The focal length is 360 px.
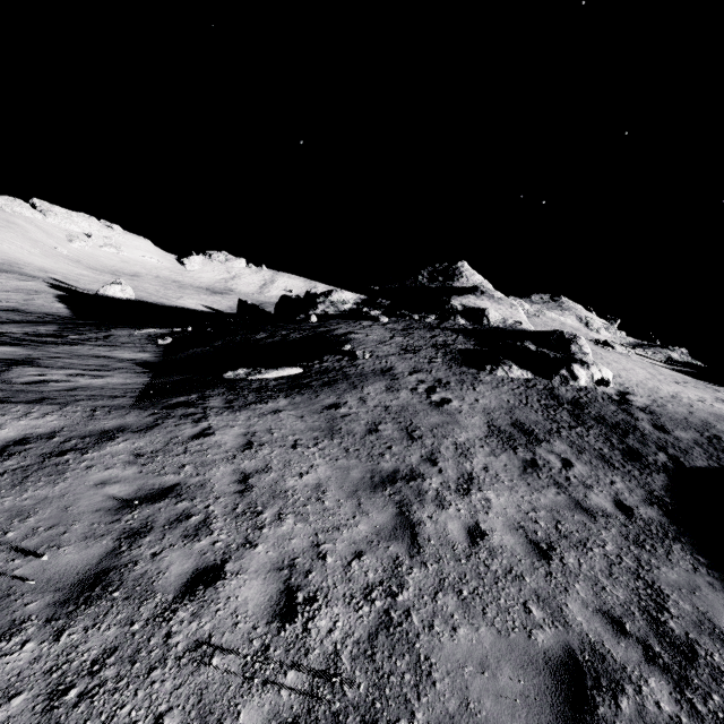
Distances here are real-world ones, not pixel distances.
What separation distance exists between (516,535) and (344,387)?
7.93 meters

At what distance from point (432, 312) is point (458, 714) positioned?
30894 mm

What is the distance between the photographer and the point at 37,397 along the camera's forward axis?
857 cm

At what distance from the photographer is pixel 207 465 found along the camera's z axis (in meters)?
6.74

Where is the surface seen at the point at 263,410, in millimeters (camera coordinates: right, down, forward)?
(-2747, 1334, 10047)

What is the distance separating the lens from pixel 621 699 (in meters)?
3.64

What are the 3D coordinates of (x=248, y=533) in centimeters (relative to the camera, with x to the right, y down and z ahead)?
(-162, 244, 516)

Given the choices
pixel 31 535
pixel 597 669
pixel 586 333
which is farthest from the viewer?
pixel 586 333

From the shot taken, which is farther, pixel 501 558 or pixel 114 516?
pixel 501 558

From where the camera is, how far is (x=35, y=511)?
4.91 metres

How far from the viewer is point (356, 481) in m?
7.08

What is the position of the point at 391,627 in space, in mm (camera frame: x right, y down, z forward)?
(340, 3006, 4102)

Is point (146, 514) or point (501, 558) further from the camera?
point (501, 558)

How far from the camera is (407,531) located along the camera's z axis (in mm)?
5793

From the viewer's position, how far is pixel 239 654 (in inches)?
139

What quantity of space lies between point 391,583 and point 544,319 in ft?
146

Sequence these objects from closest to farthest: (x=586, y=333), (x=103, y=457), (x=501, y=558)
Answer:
(x=501, y=558) < (x=103, y=457) < (x=586, y=333)

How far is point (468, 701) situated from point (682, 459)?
11401 mm

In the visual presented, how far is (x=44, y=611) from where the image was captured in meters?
3.59

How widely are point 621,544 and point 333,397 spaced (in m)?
8.04

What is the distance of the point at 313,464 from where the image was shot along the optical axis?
7.49 meters

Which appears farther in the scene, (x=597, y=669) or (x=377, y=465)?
(x=377, y=465)

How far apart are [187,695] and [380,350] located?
17.0 meters
